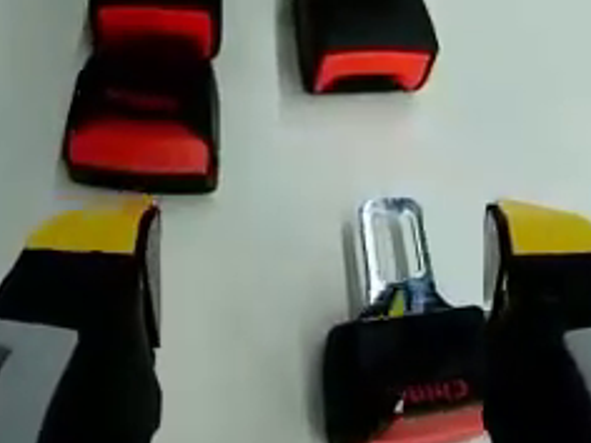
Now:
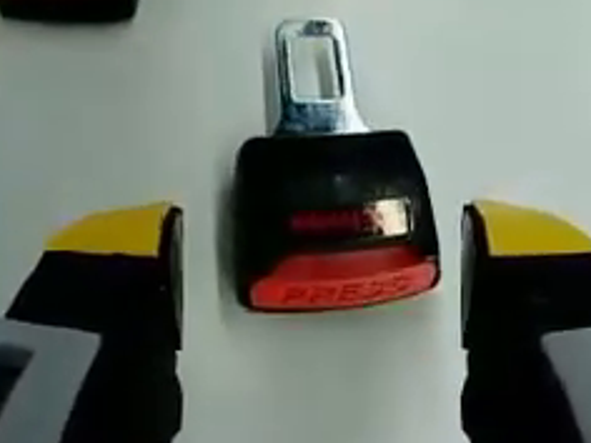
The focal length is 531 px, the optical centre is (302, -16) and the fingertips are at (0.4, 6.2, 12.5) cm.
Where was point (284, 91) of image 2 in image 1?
[366, 270]
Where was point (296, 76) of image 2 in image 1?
[377, 254]
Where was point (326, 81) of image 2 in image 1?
[403, 257]
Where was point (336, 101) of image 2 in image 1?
[415, 279]
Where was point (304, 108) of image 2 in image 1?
[386, 288]
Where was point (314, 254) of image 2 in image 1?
[400, 419]
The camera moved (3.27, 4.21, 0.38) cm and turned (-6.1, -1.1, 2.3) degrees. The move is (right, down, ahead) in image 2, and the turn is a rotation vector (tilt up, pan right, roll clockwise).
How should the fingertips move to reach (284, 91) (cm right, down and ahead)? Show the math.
Same point in image 1: (366, 270)
Lens distortion: too large to triangulate
Depth by eye ≈ 15.6 cm
Right of the camera = (x - centre x) * depth / focal length = (284 - 302) * 15.6 / 531 = -0.5 cm
Down from the camera = (y - centre y) * depth / focal length = (91 - (-16)) * 15.6 / 531 = 3.1 cm
From the fingertips = (right, down, depth) - fingertips = (-0.5, 3.1, 15.6) - (0.4, 6.2, 12.5) = (-0.9, -3.1, 3.1) cm
Would the fingertips close on that exact spot? no
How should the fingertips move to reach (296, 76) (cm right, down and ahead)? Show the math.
Same point in image 1: (377, 254)
Lens distortion: too large to triangulate
Depth by eye ≈ 16.0 cm
Right of the camera = (x - centre x) * depth / focal length = (296 - 302) * 16.0 / 531 = -0.2 cm
Down from the camera = (y - centre y) * depth / focal length = (76 - (-16)) * 16.0 / 531 = 2.8 cm
From the fingertips = (right, down, depth) - fingertips = (-0.2, 2.8, 16.0) - (0.4, 6.2, 12.5) = (-0.6, -3.4, 3.5) cm
Would the fingertips close on that exact spot? no
